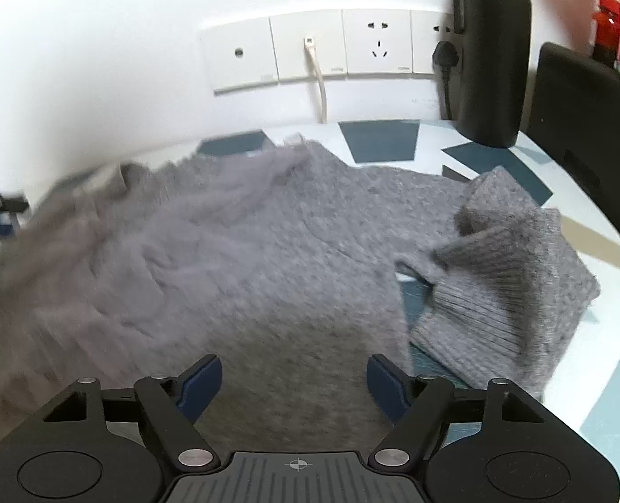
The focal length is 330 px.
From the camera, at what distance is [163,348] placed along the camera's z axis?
0.179m

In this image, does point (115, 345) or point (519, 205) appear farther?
point (519, 205)

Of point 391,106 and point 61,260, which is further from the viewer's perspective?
point 391,106

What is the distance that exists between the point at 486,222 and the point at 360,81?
289mm

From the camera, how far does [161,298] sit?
20.7cm

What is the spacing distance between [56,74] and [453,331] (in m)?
0.555

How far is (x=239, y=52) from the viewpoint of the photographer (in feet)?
1.158

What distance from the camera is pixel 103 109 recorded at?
1.238 ft

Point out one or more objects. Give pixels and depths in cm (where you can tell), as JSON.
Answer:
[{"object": "white cable", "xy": [319, 85]}, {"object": "wall sockets", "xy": [332, 45], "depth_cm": 35.3}, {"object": "patterned table", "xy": [613, 309]}, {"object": "grey knit sweater", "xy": [301, 255], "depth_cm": 22.5}, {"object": "black box", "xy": [596, 126]}, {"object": "black bottle", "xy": [493, 54], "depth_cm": 27.7}]

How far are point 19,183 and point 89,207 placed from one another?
1.057 feet

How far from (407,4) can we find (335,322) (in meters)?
0.388

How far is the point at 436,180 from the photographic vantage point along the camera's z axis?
0.911 ft

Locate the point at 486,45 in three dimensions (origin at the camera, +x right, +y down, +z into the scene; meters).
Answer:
(0.193, -0.228, 0.274)

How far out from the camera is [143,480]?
4.2cm

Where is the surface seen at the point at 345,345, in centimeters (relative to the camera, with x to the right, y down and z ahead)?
(1.9, 5.0, 17.2)

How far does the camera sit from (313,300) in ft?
0.646

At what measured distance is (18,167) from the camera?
40.4 centimetres
